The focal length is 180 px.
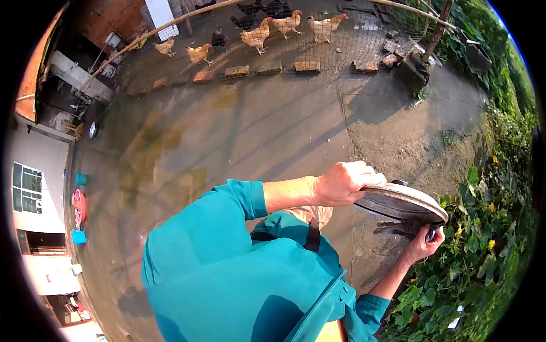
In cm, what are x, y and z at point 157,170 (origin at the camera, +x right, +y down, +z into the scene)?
(-119.5, 1.5, 145.8)

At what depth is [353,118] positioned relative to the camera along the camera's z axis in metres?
1.244

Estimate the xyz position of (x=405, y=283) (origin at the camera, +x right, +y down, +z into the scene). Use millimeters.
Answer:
(1044, 929, 905)

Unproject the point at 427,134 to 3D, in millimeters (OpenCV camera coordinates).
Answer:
(1337, -312, 1107)

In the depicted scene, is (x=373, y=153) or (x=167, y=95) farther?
(x=167, y=95)

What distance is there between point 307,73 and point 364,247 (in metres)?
1.493

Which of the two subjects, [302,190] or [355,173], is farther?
[302,190]

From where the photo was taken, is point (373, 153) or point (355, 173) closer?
point (355, 173)

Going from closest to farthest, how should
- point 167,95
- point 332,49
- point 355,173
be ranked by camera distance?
point 355,173, point 332,49, point 167,95

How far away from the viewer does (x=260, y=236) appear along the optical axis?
42.4 centimetres

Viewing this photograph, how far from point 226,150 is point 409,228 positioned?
52.26 inches

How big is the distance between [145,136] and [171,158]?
59.0 centimetres

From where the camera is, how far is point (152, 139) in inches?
61.49

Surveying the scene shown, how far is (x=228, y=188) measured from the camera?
312 mm

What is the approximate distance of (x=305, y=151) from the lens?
4.177ft

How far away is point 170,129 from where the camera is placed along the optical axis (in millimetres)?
1523

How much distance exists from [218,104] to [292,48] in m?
0.917

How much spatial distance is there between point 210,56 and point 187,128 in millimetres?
908

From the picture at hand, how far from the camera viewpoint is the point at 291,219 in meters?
0.460

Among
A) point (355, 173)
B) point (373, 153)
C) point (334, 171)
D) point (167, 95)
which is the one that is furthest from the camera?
point (167, 95)

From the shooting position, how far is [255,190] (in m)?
0.311

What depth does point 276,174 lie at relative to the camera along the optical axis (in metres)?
1.269

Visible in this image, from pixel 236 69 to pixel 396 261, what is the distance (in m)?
1.770
